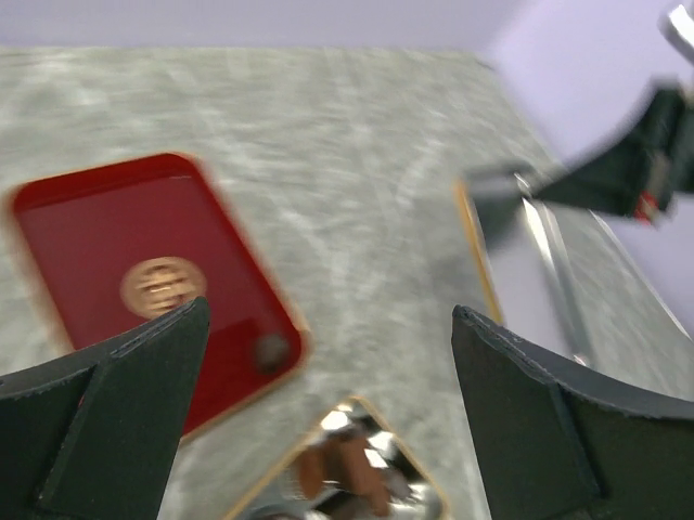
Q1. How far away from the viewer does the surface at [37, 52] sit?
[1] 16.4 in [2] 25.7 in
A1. [1] 16.4 in

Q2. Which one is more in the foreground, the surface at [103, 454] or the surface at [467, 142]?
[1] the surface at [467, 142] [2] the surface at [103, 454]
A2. [2] the surface at [103, 454]

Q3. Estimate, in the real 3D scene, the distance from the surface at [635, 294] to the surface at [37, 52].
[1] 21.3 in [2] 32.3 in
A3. [2] 32.3 in

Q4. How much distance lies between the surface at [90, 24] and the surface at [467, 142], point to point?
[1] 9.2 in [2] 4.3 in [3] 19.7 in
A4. [3] 19.7 in

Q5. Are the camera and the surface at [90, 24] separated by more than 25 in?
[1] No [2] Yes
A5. [1] No

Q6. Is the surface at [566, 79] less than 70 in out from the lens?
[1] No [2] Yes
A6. [2] Yes

